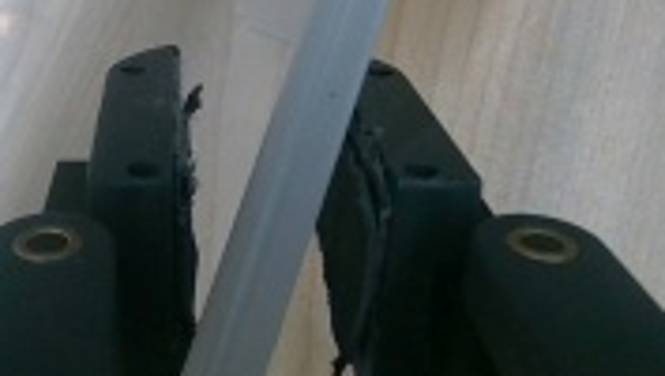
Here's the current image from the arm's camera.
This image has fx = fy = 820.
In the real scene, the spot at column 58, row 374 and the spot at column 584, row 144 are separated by 0.13 m, point to point.
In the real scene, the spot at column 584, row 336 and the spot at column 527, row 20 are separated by 0.12 m, point to point.
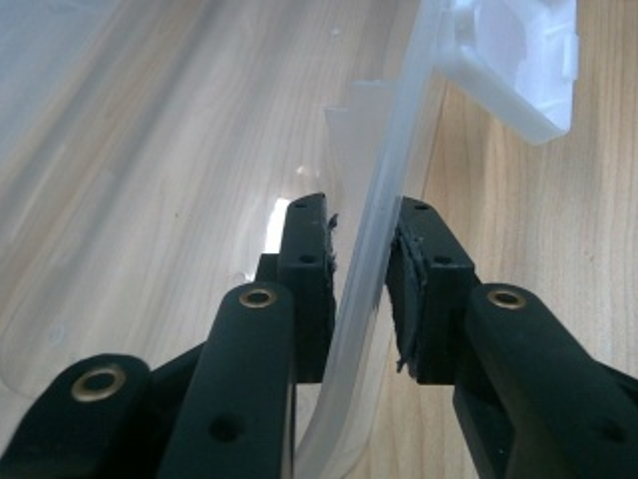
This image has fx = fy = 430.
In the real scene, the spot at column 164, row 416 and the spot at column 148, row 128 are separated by 0.22 m, point to point.
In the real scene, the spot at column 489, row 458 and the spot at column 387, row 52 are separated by 0.23 m, point to point.
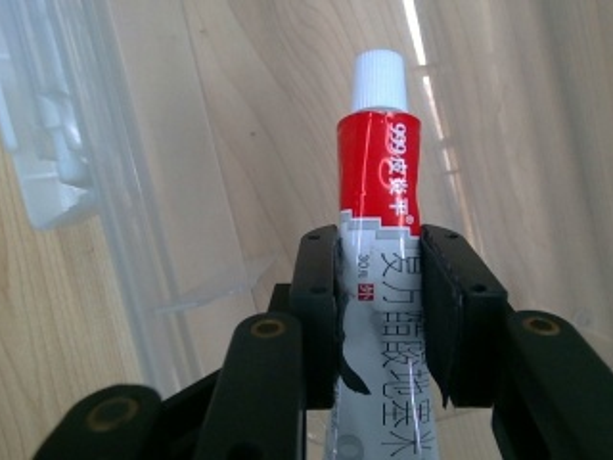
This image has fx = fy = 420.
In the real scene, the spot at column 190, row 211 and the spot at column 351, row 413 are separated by 0.12 m, point to point.
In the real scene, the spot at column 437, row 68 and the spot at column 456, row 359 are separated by 0.14 m, point to point.
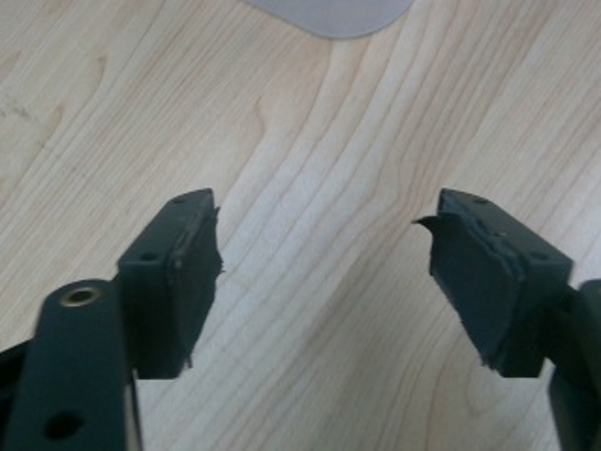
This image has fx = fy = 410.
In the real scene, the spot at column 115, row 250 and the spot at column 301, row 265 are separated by 0.08 m, point to point.
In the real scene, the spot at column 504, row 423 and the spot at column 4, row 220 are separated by 0.22 m, point to point.
